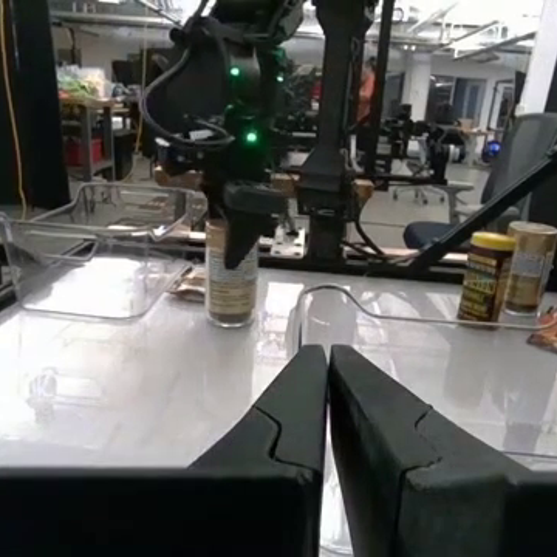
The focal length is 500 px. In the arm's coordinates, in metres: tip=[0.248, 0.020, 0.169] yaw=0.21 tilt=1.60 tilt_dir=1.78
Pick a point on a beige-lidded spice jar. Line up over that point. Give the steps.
Beige-lidded spice jar: at (232, 287)
Spot straight below the gripper: below the picture
Offset right in the picture ~ -0.062 m
Offset up in the picture ~ 0.407 m
Picture right, in the arm's axes = (cos(yaw), sin(yaw)) = (cos(0.21), sin(0.21)) = (0.978, 0.208)
Picture up, in the arm's axes = (-sin(yaw), cos(yaw)) = (-0.208, 0.978)
Move = offset right * picture right + offset up * picture up = -0.062 * (0.978, 0.208) + 0.407 * (-0.208, 0.978) = (-0.145, 0.385) m
New position = tip + move = (0.248, 0.020) + (-0.145, 0.385) = (0.103, 0.405) m
Length of the move = sqrt((-0.145)**2 + 0.385**2) = 0.411 m
Already lined up (within 0.02 m)? 0.411 >= 0.02, so no
